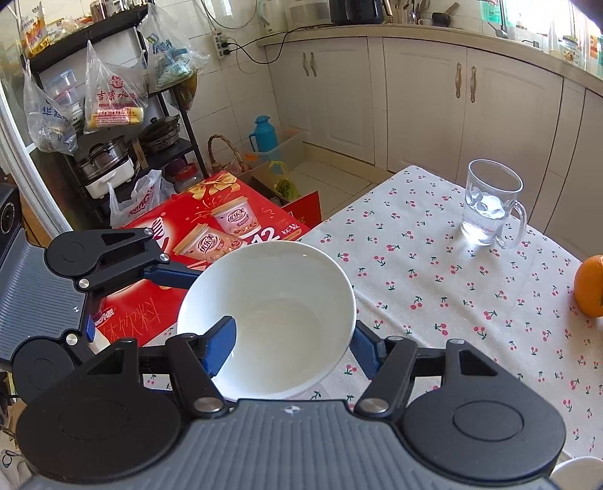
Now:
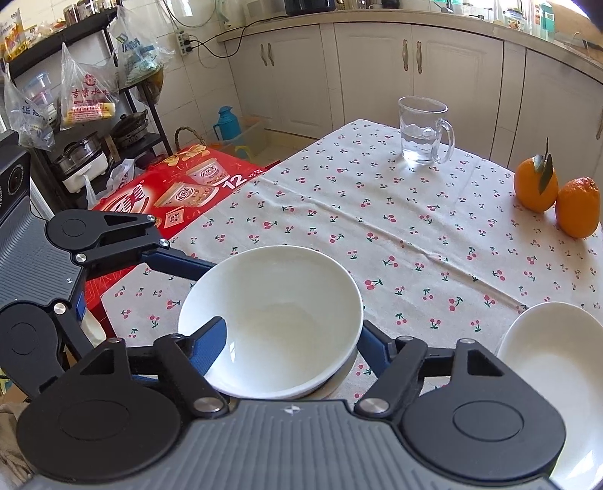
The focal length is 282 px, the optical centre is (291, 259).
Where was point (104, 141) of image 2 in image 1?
[131, 146]
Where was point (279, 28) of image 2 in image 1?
[323, 37]
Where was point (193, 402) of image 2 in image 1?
on the gripper
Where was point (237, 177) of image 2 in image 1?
[270, 231]
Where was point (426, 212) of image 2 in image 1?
[481, 322]
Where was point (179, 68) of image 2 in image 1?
[215, 71]
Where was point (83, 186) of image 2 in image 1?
[107, 192]
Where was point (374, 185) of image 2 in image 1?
[429, 276]
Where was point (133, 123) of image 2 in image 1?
[163, 127]
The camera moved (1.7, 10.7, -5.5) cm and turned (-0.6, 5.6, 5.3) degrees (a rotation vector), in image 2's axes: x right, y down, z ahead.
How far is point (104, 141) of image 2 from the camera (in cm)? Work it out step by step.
Same point in image 1: (131, 146)
Lens distortion: too large to triangulate
Estimated depth ~ 100.1 cm
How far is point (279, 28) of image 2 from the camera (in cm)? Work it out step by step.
Same point in image 1: (323, 37)
Lens distortion: too large to triangulate
Estimated depth ~ 106.7 cm
